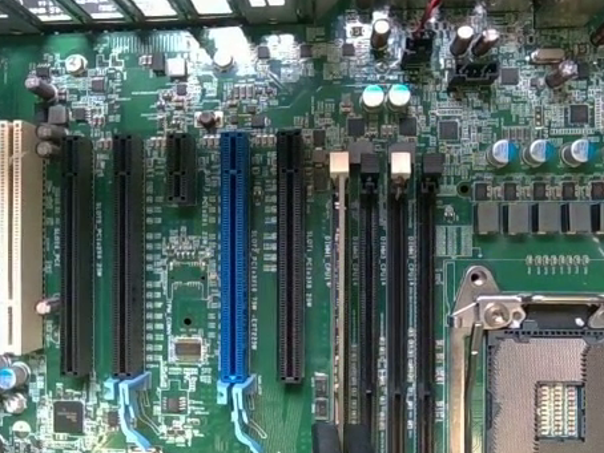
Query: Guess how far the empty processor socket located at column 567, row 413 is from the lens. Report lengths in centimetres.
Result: 18.3 centimetres
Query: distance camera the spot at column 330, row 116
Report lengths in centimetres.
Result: 19.7 centimetres
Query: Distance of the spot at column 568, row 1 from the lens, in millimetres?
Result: 172 millimetres
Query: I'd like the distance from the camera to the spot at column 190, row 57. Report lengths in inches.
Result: 8.0 inches
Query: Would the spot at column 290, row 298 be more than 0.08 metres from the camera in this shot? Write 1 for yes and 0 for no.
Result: 1
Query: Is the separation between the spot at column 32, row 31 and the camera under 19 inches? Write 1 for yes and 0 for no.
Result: 1
